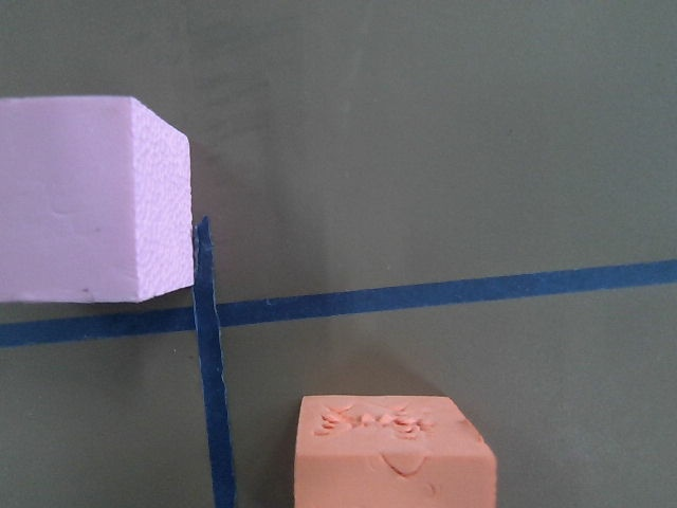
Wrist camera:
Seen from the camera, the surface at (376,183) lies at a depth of 204mm.
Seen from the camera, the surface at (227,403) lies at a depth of 205mm.
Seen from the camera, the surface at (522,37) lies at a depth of 204mm.
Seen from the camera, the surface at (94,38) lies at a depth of 198mm.
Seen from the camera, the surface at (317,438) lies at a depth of 161mm.
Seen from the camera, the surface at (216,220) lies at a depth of 203mm.
